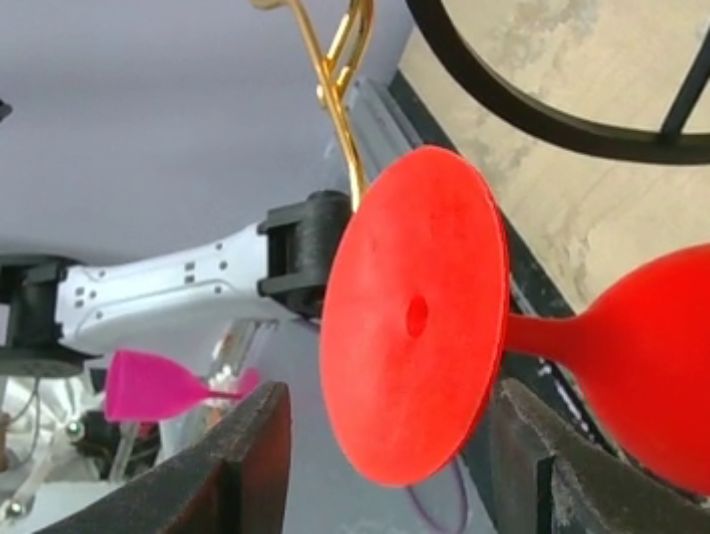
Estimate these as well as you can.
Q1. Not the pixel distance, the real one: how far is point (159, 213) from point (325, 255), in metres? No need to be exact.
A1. ~0.39m

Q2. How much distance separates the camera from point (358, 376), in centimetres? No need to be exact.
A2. ~18cm

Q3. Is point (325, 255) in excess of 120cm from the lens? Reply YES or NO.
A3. NO

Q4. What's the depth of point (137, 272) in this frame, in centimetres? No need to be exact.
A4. ~61cm

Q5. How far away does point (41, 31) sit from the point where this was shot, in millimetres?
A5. ~720mm

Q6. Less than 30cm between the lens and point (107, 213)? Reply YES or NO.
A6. NO

